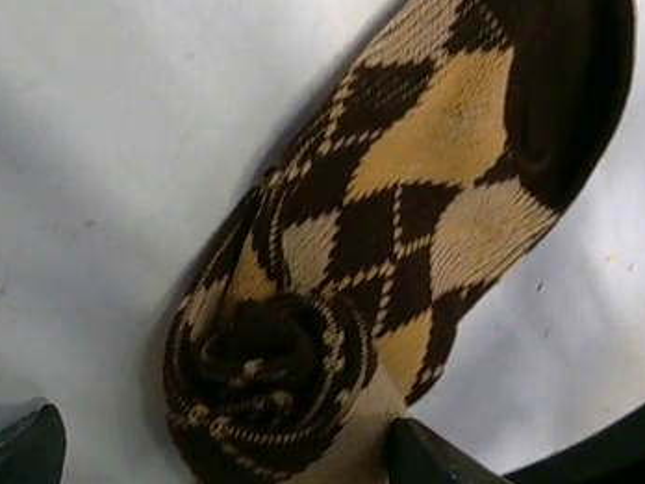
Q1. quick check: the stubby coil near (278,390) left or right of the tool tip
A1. Right.

